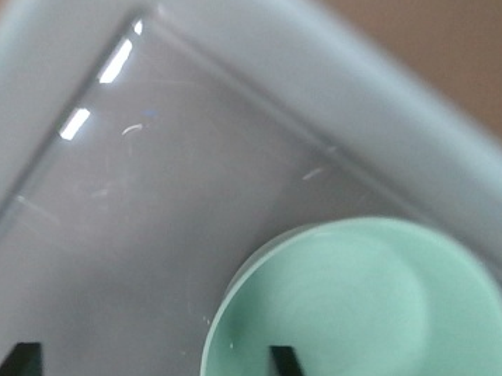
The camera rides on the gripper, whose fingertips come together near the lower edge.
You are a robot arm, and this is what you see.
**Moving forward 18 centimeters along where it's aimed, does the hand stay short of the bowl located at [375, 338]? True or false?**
False.

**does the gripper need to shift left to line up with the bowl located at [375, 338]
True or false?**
False.

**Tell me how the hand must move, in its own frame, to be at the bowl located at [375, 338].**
Right: 9.6 centimeters, down: 2.7 centimeters, forward: 8.4 centimeters.

